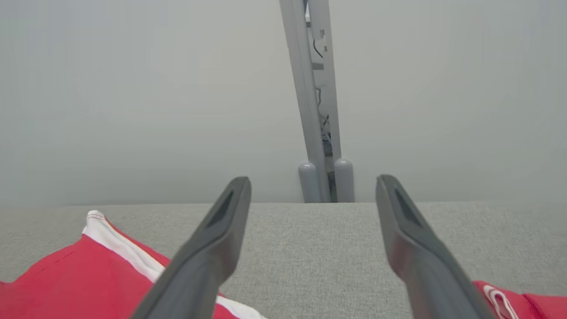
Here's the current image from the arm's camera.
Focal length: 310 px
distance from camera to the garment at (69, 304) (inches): 11.1
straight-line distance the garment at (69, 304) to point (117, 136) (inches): 18.9
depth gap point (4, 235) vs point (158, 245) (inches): 3.1
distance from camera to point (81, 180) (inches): 31.3
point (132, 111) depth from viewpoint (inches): 25.7
